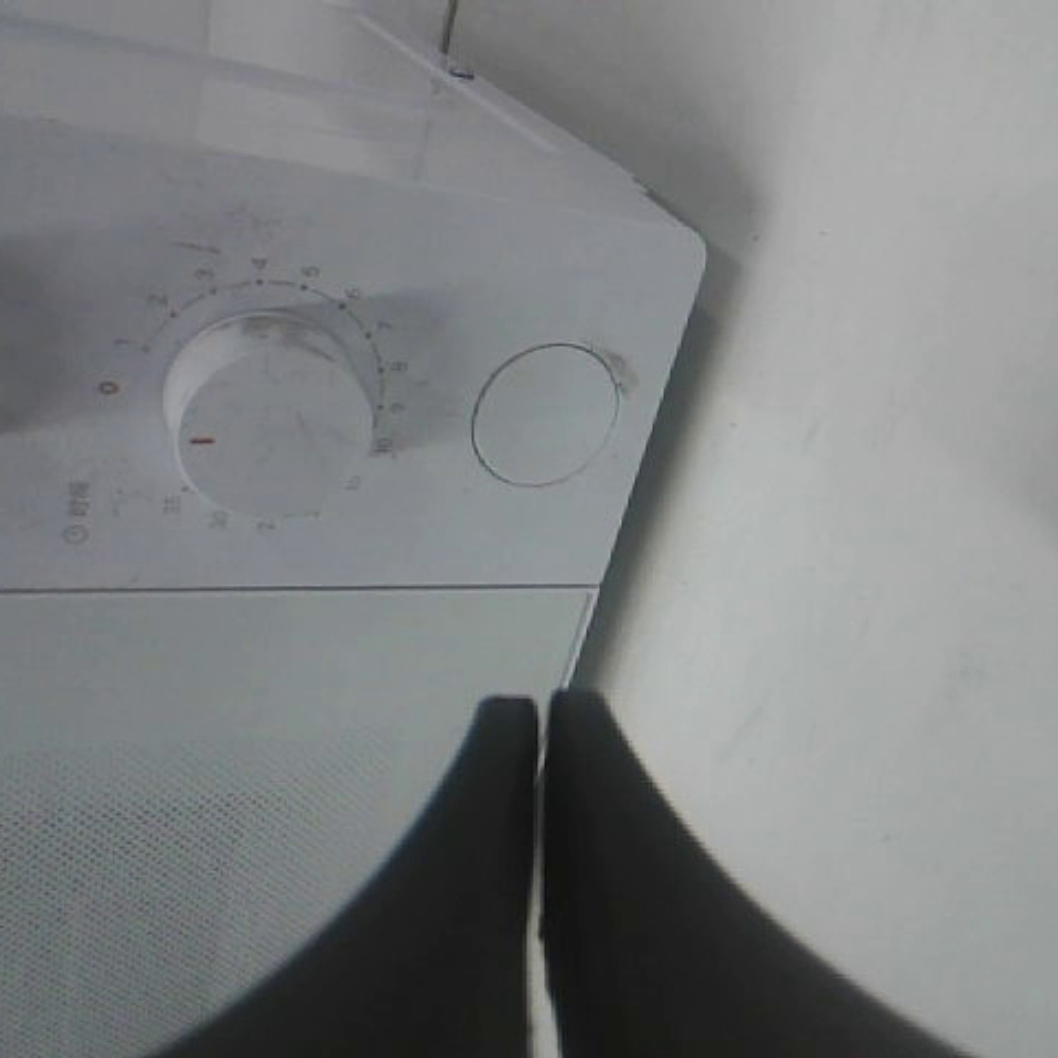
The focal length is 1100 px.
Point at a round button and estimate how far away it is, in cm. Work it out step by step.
Position in the image: (545, 413)
Opposite edges: (490, 471), (601, 360)
Size in the image = sqrt((601 - 490)^2 + (471 - 360)^2) = 157 px
Real size ≈ 3.5 cm
Distance = focal length * real size / size in the image = 1100 * 3.5 / 157 = 24.5 cm
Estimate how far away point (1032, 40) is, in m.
0.189
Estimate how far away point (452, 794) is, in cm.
9.3
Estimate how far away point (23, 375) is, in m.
0.201
